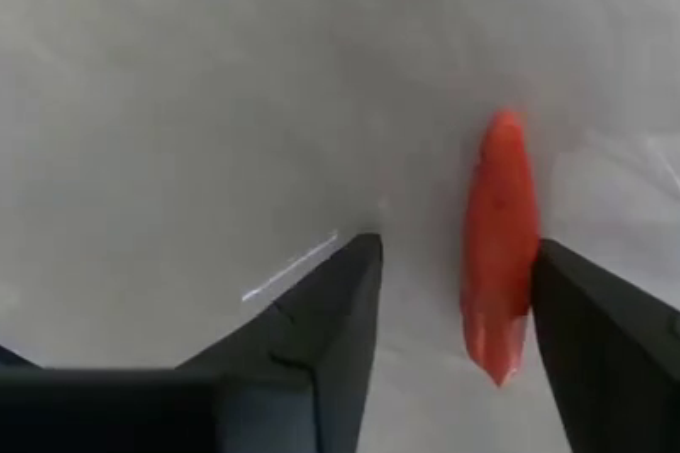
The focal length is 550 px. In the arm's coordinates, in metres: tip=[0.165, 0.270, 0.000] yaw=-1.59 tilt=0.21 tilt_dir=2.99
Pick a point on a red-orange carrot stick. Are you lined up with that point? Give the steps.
Red-orange carrot stick: pixel (501, 245)
Spot straight below the gripper: (462, 257)
Offset right in the image: about 0.006 m
Offset up in the image: about 0.010 m
Image right, in the arm's axes = (cos(yaw), sin(yaw)) = (cos(-1.59), sin(-1.59)) = (-0.019, -1.000)
Image up, in the arm's axes = (-sin(yaw), cos(yaw)) = (1.000, -0.019)
Move = offset right * image right + offset up * image up = 0.006 * (-0.019, -1.000) + 0.010 * (1.000, -0.019) = (0.010, -0.006) m
Target = tip + move = (0.165, 0.270) + (0.010, -0.006) = (0.175, 0.264) m
Length of the move = sqrt(0.010^2 + (-0.006)^2) = 0.012 m
Lined up (within 0.02 m)? 0.012 < 0.02, so yes
